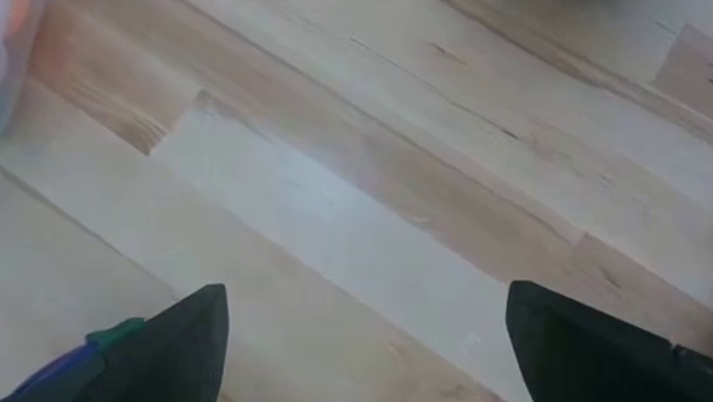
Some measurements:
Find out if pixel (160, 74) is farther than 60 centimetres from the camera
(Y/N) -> N
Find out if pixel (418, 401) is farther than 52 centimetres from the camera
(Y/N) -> N
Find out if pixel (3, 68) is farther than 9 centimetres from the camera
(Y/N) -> Y
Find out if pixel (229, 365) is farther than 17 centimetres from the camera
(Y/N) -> Y
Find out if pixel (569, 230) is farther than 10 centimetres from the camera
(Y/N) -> Y
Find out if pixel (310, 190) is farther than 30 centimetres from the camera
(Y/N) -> N
